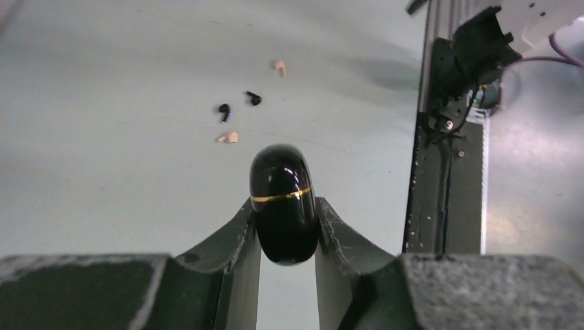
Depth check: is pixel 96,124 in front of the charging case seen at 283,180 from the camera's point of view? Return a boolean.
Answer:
false
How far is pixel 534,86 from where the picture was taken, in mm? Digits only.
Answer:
567
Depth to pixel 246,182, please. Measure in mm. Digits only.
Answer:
453
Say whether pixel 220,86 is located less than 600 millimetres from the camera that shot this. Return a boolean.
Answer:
true
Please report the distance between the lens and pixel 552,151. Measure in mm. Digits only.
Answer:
530
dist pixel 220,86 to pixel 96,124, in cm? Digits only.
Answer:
20.0
